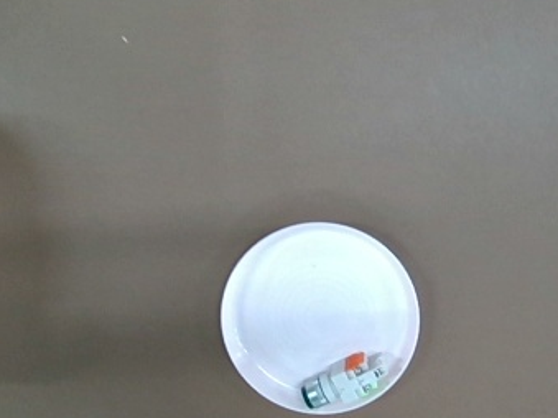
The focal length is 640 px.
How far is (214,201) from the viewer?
1.992ft

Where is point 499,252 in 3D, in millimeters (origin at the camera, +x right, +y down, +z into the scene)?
(206, 40, 574)

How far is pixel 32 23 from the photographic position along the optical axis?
24.18 inches

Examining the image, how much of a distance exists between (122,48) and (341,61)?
0.642ft

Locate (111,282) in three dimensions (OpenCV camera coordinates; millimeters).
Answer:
(-158, 71, 629)

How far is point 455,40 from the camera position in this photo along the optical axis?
1.846ft

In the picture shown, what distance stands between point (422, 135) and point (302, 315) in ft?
0.659

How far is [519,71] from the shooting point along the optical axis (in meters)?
0.557

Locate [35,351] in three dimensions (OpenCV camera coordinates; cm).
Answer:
(-23.6, 14.0, 64.7)

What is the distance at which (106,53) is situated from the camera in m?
0.608

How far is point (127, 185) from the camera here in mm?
617

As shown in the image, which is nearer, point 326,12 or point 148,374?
point 326,12

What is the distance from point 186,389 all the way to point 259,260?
0.495 feet

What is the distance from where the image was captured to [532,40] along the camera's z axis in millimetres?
553

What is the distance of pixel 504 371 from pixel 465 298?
0.083 meters

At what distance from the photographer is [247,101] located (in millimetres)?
594

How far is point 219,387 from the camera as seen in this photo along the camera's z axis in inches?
24.60

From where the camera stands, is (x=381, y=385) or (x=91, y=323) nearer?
(x=381, y=385)

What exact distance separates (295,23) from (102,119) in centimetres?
19.5

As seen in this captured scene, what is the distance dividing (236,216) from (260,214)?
2.3 cm

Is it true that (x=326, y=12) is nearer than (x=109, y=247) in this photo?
Yes
